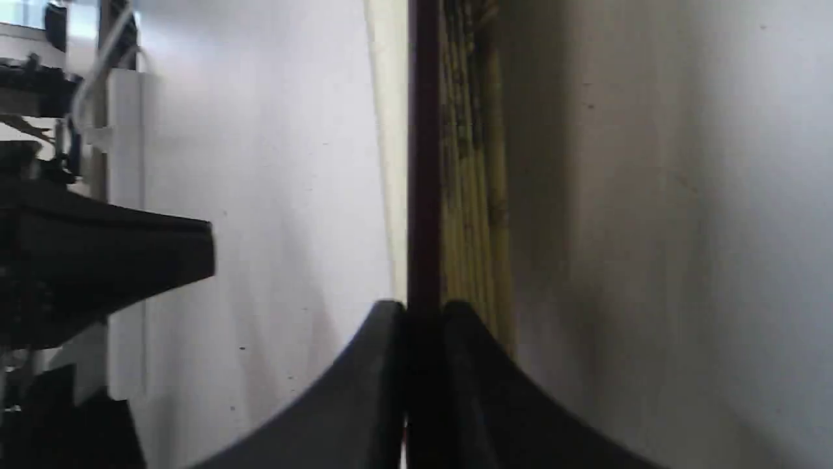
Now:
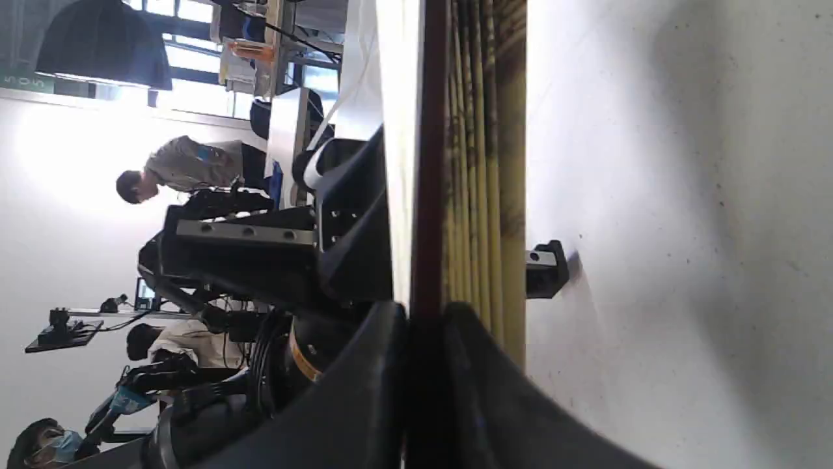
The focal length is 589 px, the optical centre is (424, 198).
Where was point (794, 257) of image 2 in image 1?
[666, 154]
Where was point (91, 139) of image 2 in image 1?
out of view
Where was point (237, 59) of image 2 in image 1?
out of view
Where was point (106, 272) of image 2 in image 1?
out of view
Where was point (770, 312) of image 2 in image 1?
[635, 222]
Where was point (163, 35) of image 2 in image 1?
out of view
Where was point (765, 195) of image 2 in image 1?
[635, 80]
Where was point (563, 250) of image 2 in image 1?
hidden
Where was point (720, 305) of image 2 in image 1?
[576, 216]
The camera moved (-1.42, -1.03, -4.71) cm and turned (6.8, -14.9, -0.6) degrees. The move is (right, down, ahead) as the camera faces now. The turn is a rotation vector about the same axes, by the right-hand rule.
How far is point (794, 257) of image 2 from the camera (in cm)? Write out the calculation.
In image 1: (666, 154)
Lens distortion: small
Without the rotation = (666, 154) rotated by (-6.8, 14.9, 0.6) degrees = (871, 227)
Shift in x = 871 - 794 = 77 px
Pixels from centre = 871 - 424 = 447 px
Depth = (focal length · move right - pixels from centre · move ahead) / shift = (589 · (-1.42) - 447 · (-4.71)) / 77 = (-836.38 - (-2105.37)) / 77 = 1268.99 / 77 = 16.5 cm
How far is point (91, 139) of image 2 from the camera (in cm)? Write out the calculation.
In image 1: out of view, so can't triangulate
Depth by eye ≈ 390.8 cm
